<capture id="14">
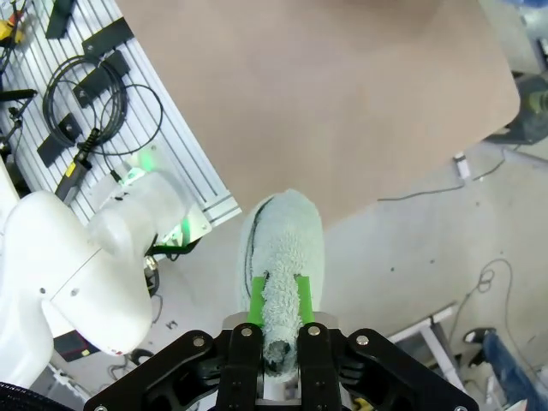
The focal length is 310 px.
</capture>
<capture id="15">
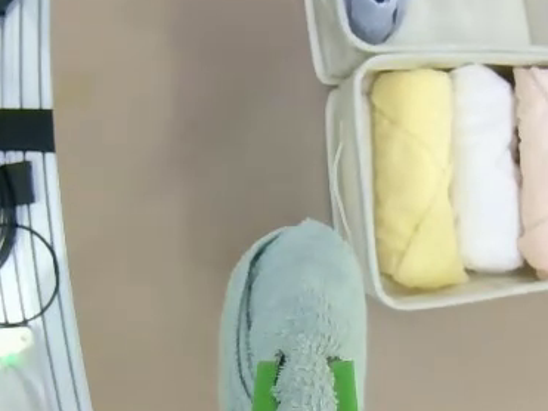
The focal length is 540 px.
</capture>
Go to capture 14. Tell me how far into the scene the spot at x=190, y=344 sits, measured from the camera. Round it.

4 inches.

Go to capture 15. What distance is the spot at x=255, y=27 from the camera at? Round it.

22 inches.

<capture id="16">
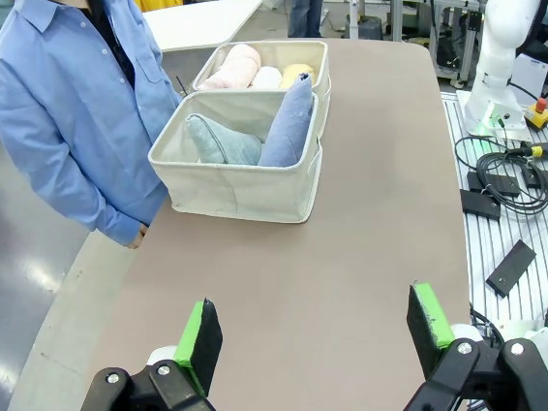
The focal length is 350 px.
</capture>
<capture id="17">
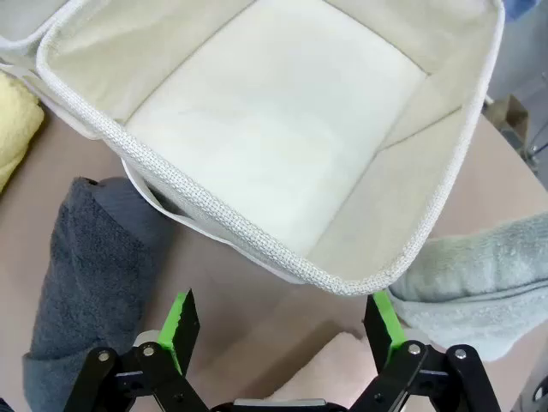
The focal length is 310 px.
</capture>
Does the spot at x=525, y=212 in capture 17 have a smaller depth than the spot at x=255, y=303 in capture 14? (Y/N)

N.

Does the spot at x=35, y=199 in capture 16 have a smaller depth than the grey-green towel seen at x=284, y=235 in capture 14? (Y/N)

N.

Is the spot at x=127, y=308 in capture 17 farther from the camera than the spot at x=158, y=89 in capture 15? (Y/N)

N.

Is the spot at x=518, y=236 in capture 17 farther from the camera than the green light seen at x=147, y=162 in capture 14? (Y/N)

N.

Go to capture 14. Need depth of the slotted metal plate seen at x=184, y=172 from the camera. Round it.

26 inches.

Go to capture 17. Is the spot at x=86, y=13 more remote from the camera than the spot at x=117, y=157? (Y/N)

N.

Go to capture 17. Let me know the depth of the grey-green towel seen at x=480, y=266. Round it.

6 inches.

